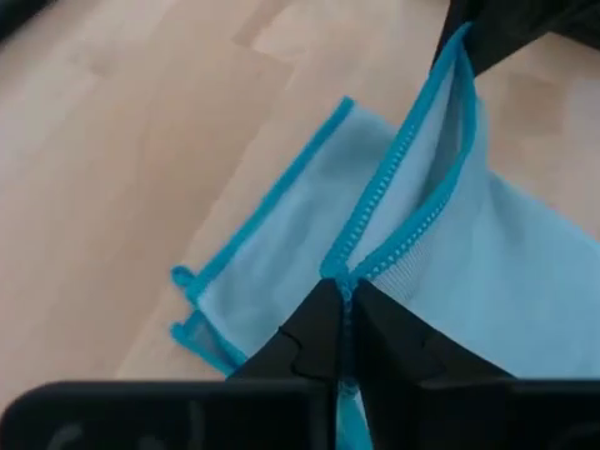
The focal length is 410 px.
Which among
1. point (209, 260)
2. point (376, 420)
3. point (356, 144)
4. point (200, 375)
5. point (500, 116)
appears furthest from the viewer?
point (500, 116)

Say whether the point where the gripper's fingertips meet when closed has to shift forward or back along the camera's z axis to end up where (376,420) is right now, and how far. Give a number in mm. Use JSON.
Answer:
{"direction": "back", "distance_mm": 29}

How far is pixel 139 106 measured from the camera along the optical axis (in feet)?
0.77

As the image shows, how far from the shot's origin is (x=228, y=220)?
0.695 feet

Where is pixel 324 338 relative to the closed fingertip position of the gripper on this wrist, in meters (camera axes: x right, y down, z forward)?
(-0.008, 0.000, -0.038)

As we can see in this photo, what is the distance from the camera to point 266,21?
28.4cm

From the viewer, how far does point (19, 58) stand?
0.778 feet

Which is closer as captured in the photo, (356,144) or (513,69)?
(356,144)

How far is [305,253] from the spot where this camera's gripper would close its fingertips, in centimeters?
10.2

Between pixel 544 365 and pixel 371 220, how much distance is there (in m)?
0.14

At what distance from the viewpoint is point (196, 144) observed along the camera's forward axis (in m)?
0.23

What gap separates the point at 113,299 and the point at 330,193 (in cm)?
12.3

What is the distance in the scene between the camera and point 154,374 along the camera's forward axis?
0.573ft

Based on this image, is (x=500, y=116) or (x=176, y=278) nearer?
(x=176, y=278)

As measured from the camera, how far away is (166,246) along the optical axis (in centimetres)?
20.1

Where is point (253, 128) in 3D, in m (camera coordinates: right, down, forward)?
(-0.028, -0.057, 0.241)

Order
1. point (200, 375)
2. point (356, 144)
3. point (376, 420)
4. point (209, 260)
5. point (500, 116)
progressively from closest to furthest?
point (376, 420), point (200, 375), point (209, 260), point (356, 144), point (500, 116)

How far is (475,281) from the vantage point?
0.702 ft

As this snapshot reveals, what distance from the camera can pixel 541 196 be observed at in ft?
0.83

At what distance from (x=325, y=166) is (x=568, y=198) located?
6.30 inches

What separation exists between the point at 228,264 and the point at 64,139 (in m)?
0.11

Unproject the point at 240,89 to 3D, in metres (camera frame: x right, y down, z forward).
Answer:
(-0.037, -0.084, 0.253)

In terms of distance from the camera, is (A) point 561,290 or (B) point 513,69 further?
(B) point 513,69

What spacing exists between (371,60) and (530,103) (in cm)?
12.1

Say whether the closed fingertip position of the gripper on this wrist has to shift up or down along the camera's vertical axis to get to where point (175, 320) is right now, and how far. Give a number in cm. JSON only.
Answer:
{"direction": "down", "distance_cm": 2.4}

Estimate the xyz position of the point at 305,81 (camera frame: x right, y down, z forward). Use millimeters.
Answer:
(4, -93, 264)

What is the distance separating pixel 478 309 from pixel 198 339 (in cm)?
14.1
